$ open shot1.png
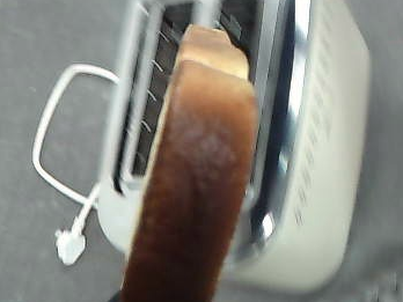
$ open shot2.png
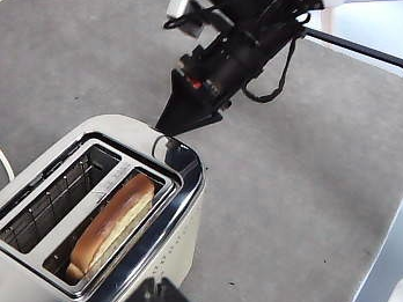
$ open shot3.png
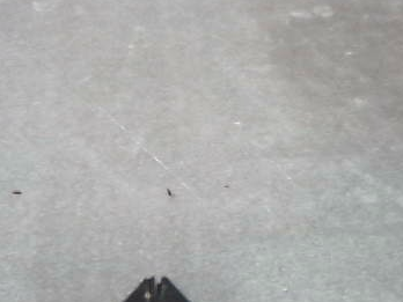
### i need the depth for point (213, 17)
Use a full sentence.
From the lens, point (213, 17) is about 384 mm away.

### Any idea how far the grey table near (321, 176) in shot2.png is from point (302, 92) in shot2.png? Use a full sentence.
The segment joining the grey table near (321, 176) in shot2.png and point (302, 92) in shot2.png has a length of 180 mm.

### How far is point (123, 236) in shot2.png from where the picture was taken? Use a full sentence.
The image puts point (123, 236) in shot2.png at a depth of 447 mm.

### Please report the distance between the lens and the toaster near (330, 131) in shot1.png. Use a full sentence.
The z-distance from the camera to the toaster near (330, 131) in shot1.png is 400 mm.

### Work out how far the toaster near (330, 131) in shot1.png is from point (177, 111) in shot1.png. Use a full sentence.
The distance of the toaster near (330, 131) in shot1.png from point (177, 111) in shot1.png is about 327 mm.

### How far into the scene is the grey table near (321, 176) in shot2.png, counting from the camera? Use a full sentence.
The camera is separated from the grey table near (321, 176) in shot2.png by 772 mm.

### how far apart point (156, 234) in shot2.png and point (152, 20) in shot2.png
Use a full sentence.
Point (156, 234) in shot2.png and point (152, 20) in shot2.png sit about 627 mm from each other.

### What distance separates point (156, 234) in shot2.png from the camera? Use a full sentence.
Judging by eye, point (156, 234) in shot2.png is 459 mm from the camera.

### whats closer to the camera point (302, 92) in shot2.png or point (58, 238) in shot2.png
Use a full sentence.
Between point (302, 92) in shot2.png and point (58, 238) in shot2.png, the lens is nearest to point (58, 238) in shot2.png.

